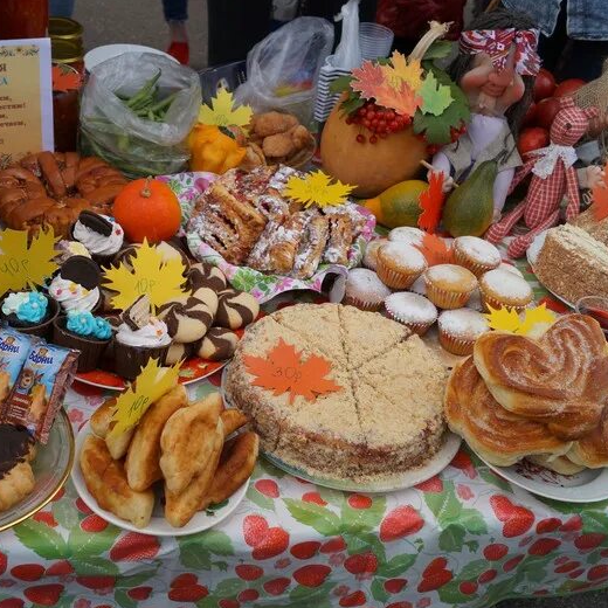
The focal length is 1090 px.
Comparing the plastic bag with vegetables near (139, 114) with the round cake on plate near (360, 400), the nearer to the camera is the round cake on plate.
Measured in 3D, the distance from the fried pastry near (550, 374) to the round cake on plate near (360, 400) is 21 cm.
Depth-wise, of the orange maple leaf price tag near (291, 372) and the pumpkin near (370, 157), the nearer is the orange maple leaf price tag.
